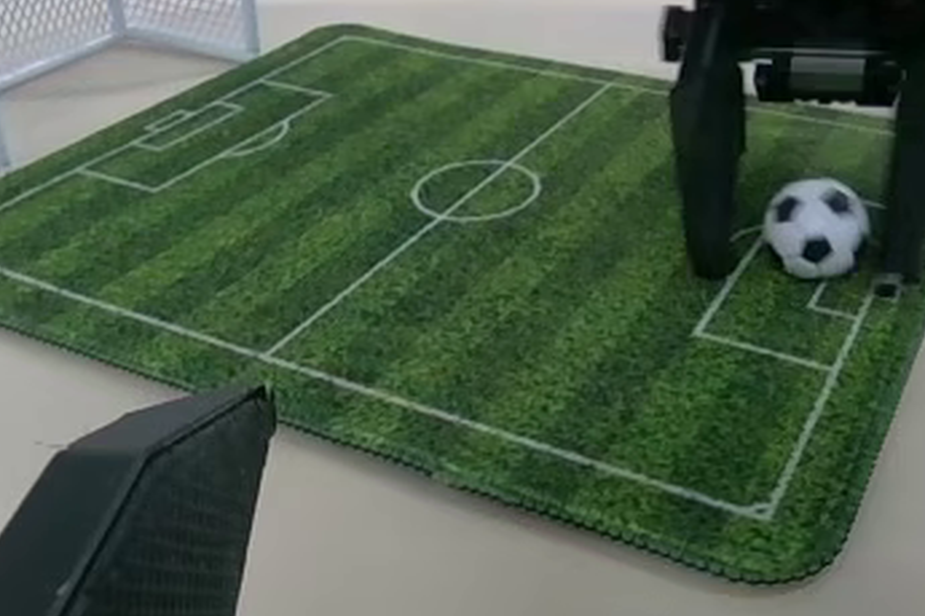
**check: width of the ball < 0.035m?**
Yep

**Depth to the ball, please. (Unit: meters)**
0.234

